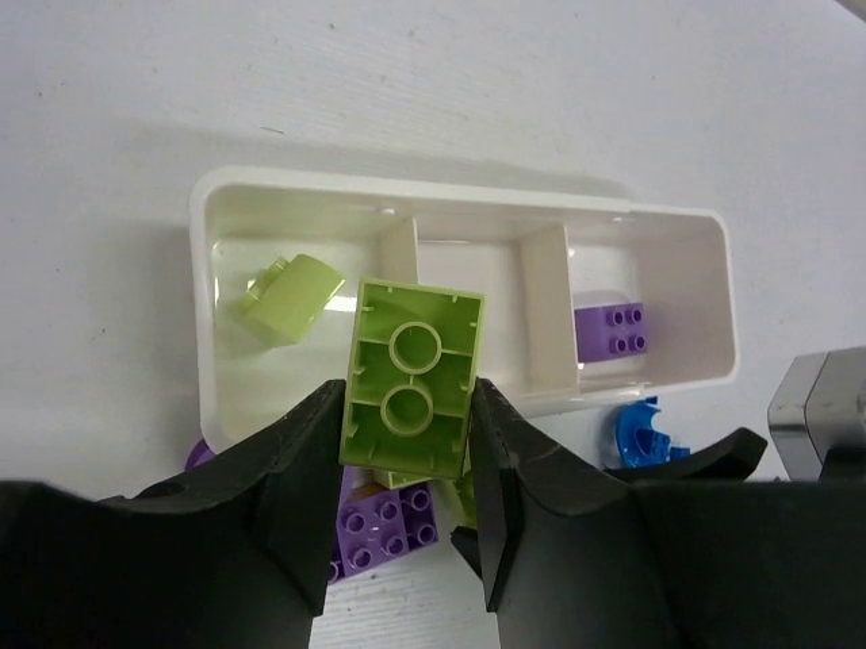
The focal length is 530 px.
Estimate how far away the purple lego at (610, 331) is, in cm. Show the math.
Physical span ≈ 3.1 cm
Edges: (608, 306), (613, 359)
Span in the image = √((613 - 608)² + (359 - 306)²) = 53 px
Depth = focal length × physical span / span in the image = 530 × 3.1 / 53 = 31.0 cm
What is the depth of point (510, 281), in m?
0.30
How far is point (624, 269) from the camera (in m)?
0.35
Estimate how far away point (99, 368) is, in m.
0.21
